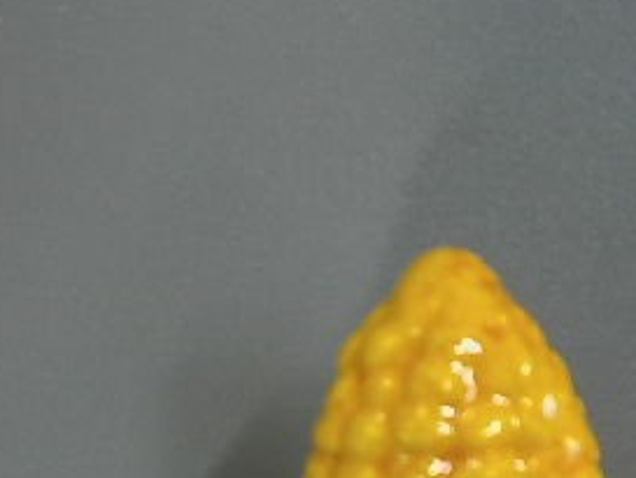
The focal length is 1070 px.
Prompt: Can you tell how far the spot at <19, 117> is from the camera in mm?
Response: 201

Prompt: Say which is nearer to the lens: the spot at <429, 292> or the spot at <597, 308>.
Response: spot at <429, 292>

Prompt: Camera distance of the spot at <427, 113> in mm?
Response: 195

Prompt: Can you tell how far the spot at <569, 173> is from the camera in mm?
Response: 192

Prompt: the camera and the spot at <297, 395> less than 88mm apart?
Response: Nope

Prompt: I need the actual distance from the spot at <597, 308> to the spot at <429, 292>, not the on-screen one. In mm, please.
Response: 67

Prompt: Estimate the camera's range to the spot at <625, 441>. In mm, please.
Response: 189

